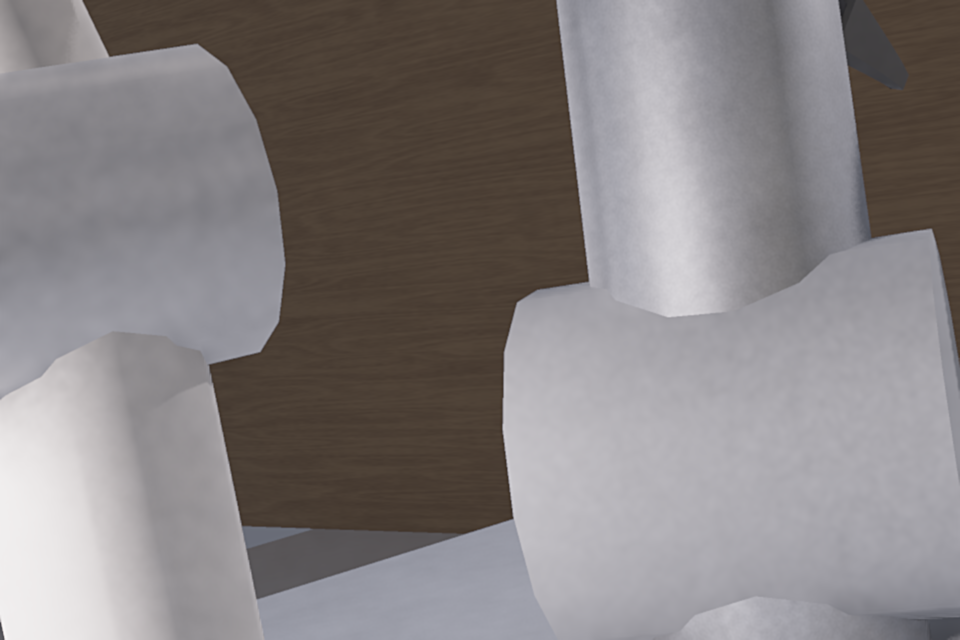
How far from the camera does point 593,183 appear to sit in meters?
0.47

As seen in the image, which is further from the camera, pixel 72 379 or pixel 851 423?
pixel 851 423

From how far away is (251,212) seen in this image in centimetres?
28.2

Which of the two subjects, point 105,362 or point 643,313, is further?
point 643,313

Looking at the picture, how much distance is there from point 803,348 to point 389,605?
369mm

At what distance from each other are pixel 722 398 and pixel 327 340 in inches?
184.13

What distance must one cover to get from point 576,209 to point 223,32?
1347 millimetres

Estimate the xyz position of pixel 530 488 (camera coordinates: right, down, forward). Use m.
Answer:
(0.013, 0.042, 0.446)

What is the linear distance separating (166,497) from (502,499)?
4484 millimetres

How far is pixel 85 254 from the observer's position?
10.59 inches

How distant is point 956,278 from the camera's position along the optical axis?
12.184ft

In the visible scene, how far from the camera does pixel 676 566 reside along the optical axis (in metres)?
0.44

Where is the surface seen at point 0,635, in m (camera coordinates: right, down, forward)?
(-1.265, 0.832, 4.694)

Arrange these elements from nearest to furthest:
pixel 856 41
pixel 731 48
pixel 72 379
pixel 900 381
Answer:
pixel 72 379 → pixel 900 381 → pixel 731 48 → pixel 856 41

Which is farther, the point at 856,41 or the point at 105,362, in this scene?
the point at 856,41

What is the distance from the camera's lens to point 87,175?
270mm

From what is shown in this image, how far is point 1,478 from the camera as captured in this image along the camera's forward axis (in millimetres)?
281

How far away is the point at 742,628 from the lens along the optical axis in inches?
17.65

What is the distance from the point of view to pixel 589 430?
442 mm

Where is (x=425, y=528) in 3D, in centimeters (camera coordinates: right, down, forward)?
(-15.2, 58.2, 496.8)

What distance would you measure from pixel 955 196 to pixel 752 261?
3365 millimetres

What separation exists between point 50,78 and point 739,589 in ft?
0.77

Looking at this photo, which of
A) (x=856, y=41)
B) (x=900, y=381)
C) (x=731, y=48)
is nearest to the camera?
(x=900, y=381)
